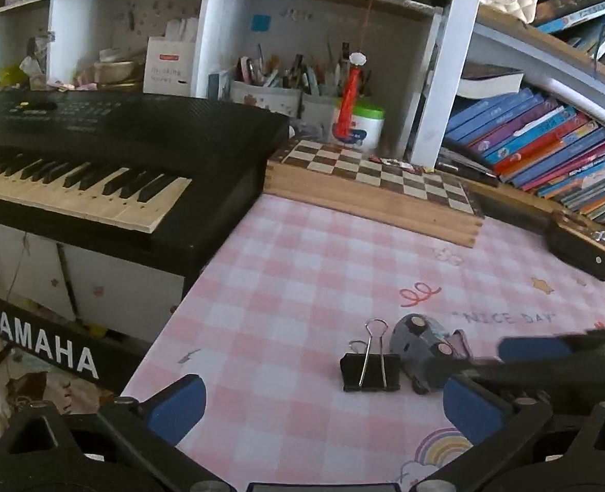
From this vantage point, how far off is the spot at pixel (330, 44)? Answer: about 0.753 meters
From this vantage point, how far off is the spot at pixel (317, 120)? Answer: about 0.740 meters
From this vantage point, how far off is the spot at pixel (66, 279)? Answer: about 0.939 meters
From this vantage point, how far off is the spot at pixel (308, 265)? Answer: about 0.375 meters
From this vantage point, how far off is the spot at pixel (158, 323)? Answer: about 0.958 meters
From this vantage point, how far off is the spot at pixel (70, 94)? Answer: about 0.638 meters
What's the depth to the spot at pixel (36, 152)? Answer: about 0.479 meters
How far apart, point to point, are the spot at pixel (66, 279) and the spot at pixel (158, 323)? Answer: about 0.309 meters
